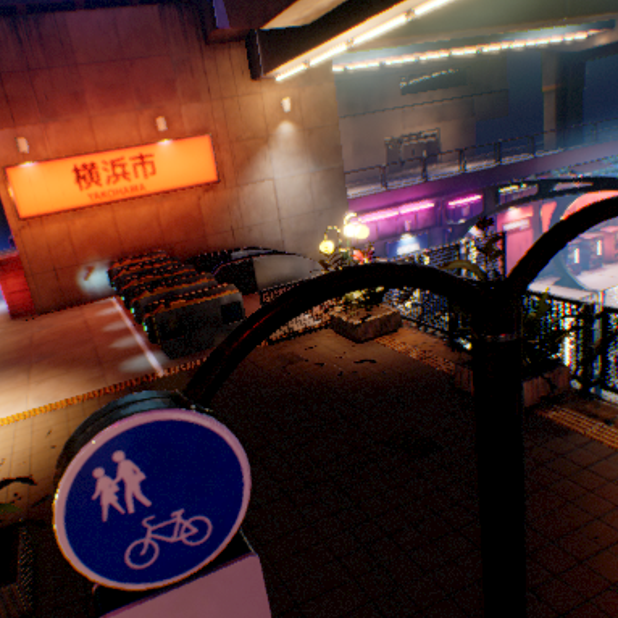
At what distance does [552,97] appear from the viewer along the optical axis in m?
43.8

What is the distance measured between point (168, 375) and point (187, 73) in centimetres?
1172

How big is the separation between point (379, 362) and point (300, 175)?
39.9 feet

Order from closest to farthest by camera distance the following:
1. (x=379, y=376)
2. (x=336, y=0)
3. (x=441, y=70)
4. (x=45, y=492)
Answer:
(x=45, y=492) → (x=379, y=376) → (x=336, y=0) → (x=441, y=70)

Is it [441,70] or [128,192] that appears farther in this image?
[441,70]

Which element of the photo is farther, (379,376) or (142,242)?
(142,242)

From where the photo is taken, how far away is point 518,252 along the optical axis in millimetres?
31607

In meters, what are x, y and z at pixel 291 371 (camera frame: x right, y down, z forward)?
(-0.37, 1.15, 9.35)

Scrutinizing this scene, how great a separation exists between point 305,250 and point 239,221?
3.01m

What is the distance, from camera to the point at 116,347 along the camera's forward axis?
1195cm

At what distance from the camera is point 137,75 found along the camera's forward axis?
53.6 ft

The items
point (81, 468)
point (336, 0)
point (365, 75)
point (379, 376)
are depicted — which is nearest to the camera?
point (81, 468)

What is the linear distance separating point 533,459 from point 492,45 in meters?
34.3

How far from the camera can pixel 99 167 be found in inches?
636

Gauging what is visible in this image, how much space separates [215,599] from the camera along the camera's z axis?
156 cm

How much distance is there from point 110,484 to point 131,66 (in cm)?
1780

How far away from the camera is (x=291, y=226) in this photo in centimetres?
2000

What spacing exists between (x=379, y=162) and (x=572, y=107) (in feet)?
51.1

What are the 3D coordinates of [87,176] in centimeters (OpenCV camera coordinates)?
(-720, -427, 1604)

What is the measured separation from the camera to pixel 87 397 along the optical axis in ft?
30.5

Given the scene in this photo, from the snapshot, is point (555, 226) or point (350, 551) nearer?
point (555, 226)

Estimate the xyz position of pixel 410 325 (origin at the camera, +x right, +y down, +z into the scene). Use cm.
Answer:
(238, 41, 1291)

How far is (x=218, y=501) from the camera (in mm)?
1491
